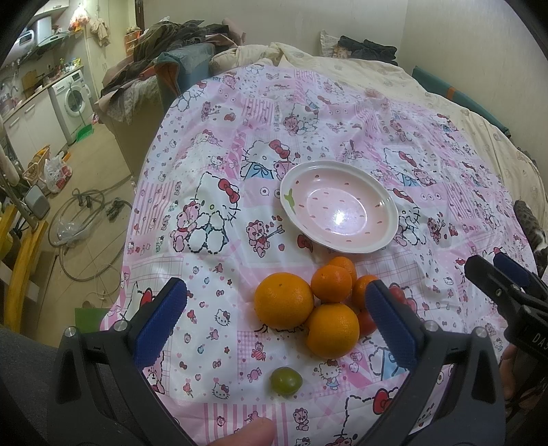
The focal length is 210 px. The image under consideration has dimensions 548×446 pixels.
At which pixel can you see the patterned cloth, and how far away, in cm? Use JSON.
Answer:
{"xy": [212, 164], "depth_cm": 33.6}

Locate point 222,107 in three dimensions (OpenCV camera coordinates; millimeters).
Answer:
(-131, -277, 459)

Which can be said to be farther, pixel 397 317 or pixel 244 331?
pixel 244 331

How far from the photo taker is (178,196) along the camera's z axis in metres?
0.315

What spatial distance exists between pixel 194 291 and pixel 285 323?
0.107 m

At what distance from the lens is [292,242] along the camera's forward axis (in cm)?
28.3

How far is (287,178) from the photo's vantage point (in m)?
0.338

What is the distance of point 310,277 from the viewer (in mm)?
258

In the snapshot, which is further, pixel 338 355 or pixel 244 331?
pixel 244 331

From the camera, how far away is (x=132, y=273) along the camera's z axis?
0.257m

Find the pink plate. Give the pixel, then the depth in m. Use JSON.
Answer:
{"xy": [338, 213], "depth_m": 0.335}

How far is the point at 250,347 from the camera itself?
0.190 meters

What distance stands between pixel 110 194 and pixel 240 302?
1209 millimetres

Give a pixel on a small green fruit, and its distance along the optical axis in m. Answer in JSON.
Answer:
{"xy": [286, 377], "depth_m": 0.161}

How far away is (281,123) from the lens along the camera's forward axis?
50.3 centimetres

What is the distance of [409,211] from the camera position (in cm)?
33.0

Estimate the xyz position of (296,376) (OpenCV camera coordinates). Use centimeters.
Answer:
(2.0, 15.1, 16.3)

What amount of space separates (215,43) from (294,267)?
95.4cm

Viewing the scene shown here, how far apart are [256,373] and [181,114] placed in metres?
0.482

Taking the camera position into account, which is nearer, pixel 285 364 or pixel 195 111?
pixel 285 364
